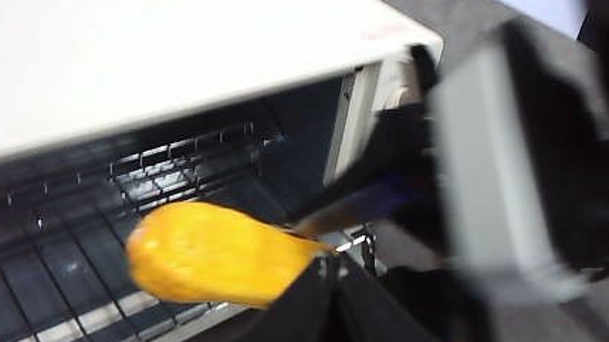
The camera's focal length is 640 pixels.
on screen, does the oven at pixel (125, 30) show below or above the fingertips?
Above

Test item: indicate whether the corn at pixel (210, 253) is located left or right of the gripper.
Left

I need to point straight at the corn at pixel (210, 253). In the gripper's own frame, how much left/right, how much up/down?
Left: 4.0 cm; down: 3.3 cm

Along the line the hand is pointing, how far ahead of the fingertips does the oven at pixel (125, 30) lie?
About 28.7 cm

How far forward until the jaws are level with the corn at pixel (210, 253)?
About 7.3 cm

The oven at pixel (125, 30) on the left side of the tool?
Yes

